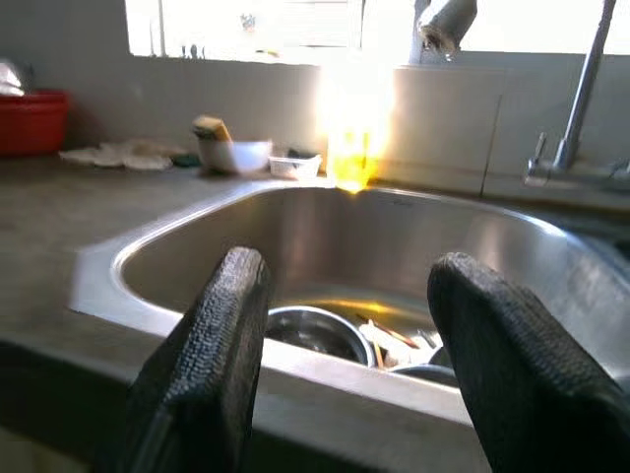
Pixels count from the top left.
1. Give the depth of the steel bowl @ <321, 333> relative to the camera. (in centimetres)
52cm
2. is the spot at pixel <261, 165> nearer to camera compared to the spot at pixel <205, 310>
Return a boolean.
False
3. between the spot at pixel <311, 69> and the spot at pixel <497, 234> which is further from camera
The spot at pixel <311, 69>
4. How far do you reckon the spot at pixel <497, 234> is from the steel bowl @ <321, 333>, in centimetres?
29cm
